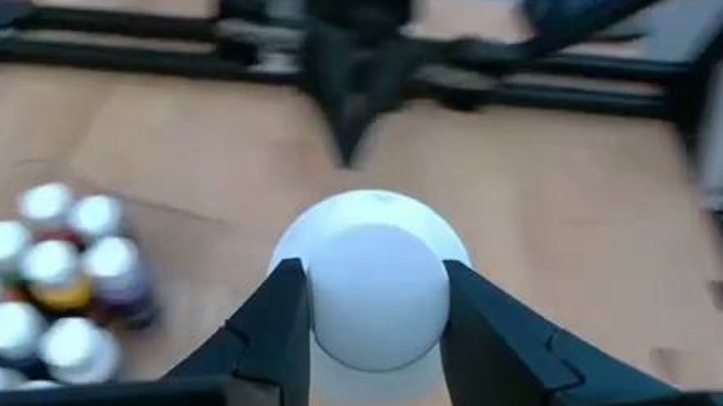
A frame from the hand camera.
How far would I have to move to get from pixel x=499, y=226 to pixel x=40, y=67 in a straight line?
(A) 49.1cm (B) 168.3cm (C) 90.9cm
(A)
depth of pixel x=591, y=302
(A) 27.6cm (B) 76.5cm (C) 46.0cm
(C)
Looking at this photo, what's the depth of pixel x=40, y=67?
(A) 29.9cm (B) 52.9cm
(B)
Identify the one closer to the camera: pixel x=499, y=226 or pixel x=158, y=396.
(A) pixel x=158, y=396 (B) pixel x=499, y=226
(A)
